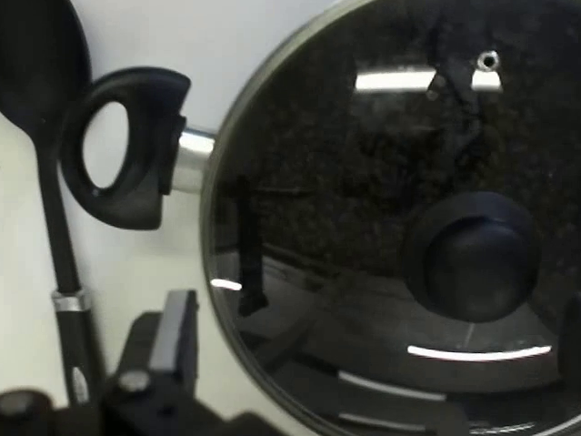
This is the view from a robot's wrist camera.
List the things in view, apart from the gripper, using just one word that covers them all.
Cookware

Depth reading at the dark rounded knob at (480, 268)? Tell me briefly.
The camera is 27.7 cm from the dark rounded knob at (480, 268).

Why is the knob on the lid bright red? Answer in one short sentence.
The knob on the lid is black, not red.

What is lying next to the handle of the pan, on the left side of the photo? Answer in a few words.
a black ladle or spoon

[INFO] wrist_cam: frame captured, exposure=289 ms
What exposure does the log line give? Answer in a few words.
289 ms

